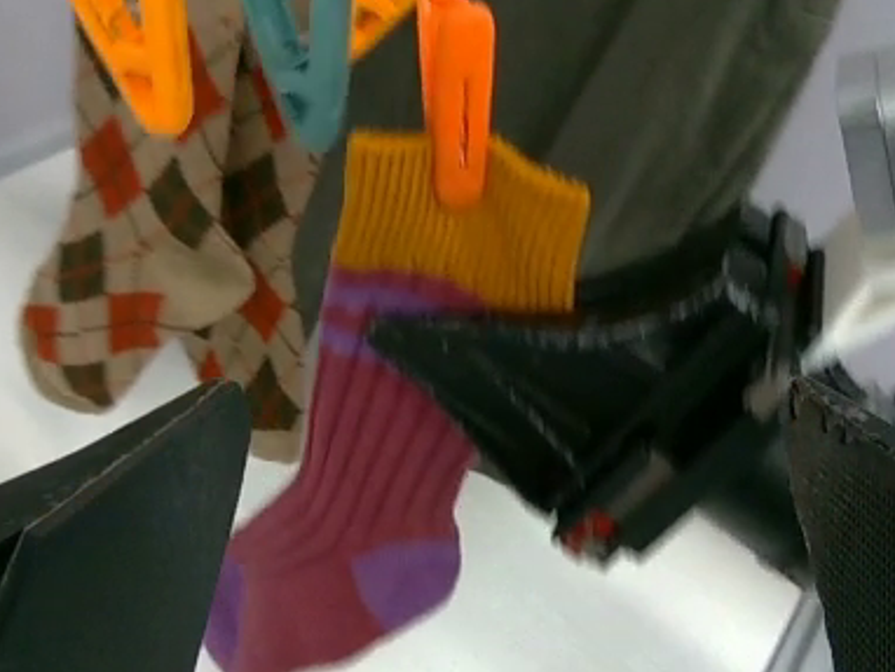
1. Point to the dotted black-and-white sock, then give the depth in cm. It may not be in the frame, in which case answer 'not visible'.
not visible
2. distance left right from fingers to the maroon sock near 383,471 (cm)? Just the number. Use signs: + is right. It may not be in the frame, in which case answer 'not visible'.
-4.1
